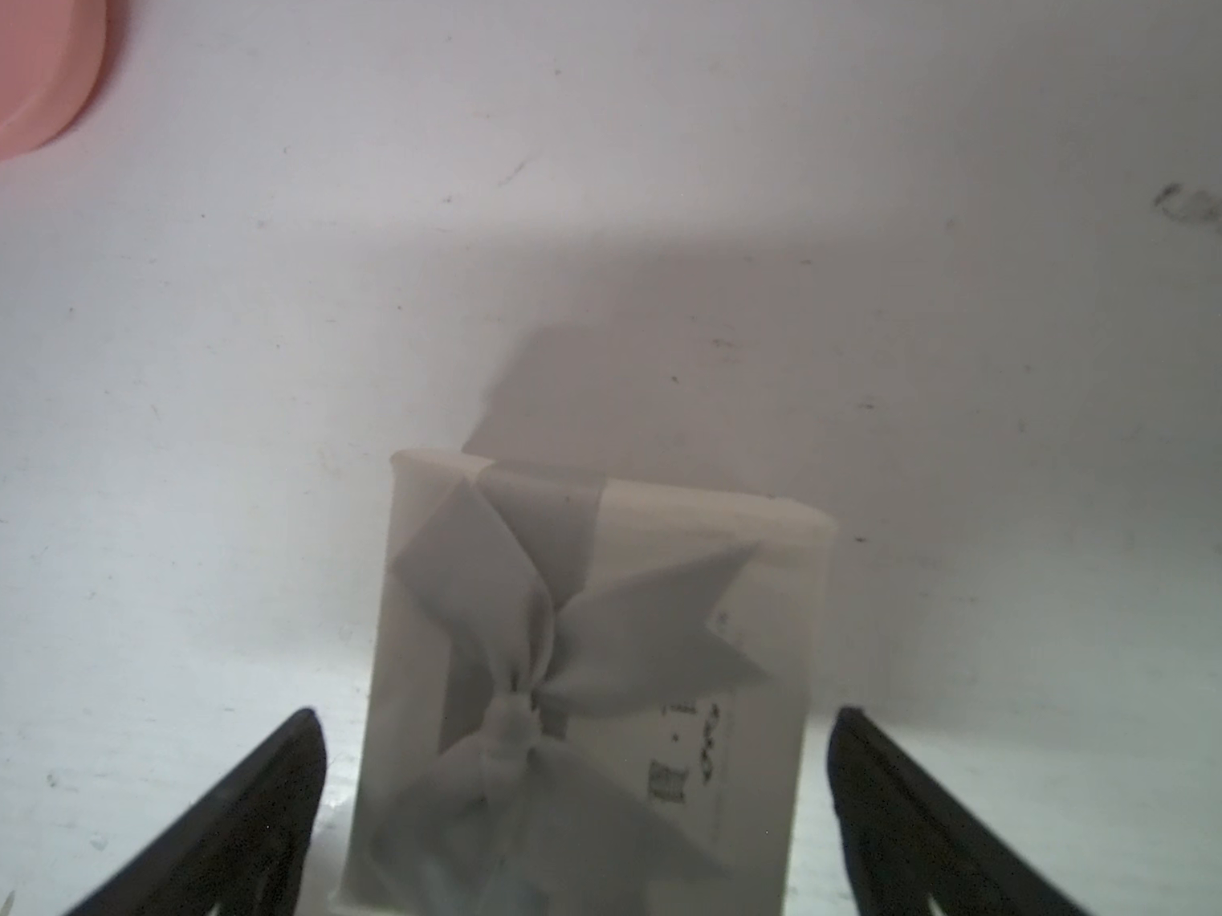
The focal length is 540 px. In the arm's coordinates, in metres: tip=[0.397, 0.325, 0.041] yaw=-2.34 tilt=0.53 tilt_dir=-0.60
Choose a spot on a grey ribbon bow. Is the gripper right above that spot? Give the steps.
Grey ribbon bow: pixel (519, 686)
Where the gripper would land: (580, 737)
Gap right in the image ≈ -0.008 m
Gap up in the image ≈ 0.013 m
Image right, in the arm's axes = (cos(yaw), sin(yaw)) = (cos(-2.34), sin(-2.34)) = (-0.696, -0.718)
Image up, in the arm's axes = (-sin(yaw), cos(yaw)) = (0.718, -0.696)
Move = gap right × image right + gap up × image up = -0.008 × (-0.696, -0.718) + 0.013 × (0.718, -0.696) = (0.015, -0.003) m
Goal = tip + move = (0.397, 0.325) + (0.015, -0.003) = (0.412, 0.322) m
Length of the move = √(0.015² + (-0.003)²) = 0.015 m
Lined up (within 0.02 m)? 0.015 < 0.02, so yes
